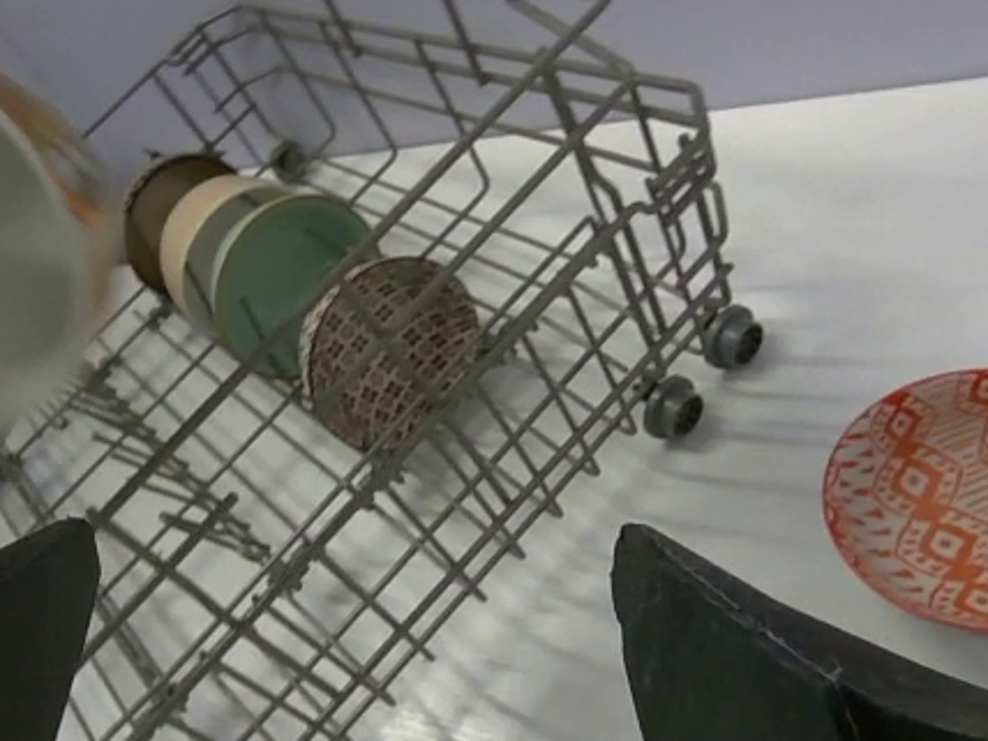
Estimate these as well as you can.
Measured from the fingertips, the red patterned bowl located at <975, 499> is 363 millimetres away.
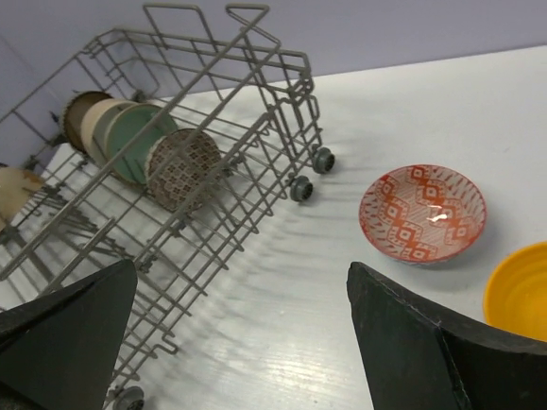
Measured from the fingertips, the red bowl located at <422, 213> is 335 millimetres away.
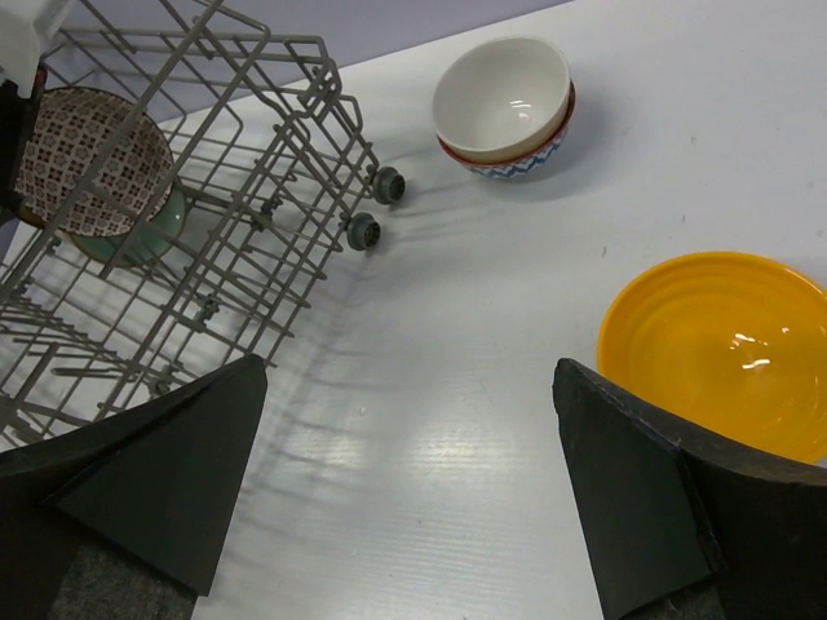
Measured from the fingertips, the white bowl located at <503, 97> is 376 millimetres away.
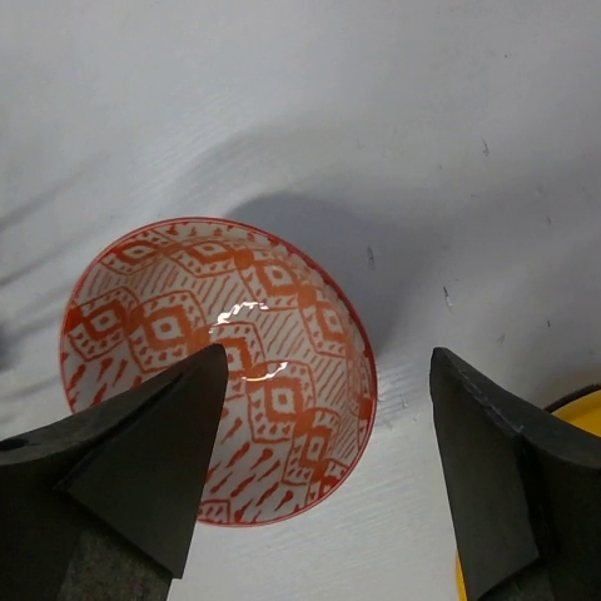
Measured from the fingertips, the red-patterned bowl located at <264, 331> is 72 millimetres away.
